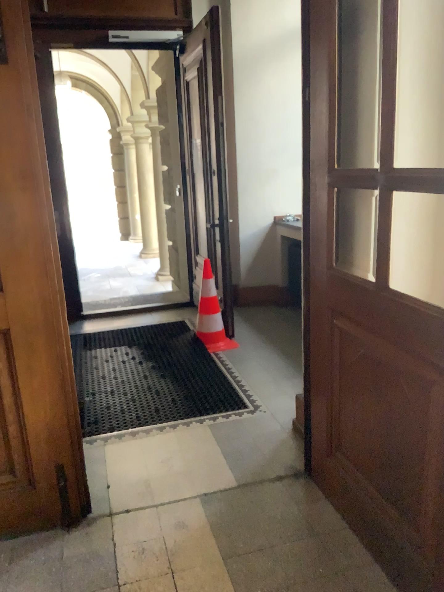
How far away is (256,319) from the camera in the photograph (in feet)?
15.9

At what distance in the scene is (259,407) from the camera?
3111 millimetres

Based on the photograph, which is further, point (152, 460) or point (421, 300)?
point (152, 460)

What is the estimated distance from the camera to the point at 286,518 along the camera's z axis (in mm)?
2119

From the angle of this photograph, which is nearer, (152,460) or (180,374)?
(152,460)

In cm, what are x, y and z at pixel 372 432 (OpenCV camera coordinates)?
(55, 52, 179)

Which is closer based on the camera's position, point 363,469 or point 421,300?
point 421,300

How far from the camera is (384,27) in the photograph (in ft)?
4.74

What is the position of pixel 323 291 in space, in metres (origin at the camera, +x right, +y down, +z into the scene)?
(0.43, 0.01, 2.08)

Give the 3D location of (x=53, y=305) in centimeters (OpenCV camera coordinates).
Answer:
(-64, 6, 190)

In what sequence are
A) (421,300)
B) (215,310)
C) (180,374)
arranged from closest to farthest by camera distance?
(421,300) < (180,374) < (215,310)

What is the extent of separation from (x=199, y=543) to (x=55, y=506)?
24.8 inches

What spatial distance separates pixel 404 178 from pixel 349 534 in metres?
1.43

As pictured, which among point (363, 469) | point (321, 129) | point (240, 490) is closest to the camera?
point (363, 469)

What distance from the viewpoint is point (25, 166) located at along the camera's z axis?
5.86 feet

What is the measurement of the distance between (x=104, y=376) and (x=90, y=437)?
925 millimetres

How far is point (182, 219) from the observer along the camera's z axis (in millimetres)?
4855

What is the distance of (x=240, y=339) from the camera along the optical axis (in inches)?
169

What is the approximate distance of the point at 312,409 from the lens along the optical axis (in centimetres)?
229

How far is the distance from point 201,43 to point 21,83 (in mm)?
2768

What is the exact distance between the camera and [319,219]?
2.12 metres

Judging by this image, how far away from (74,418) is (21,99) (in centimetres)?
126

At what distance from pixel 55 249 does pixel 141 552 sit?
4.06 feet
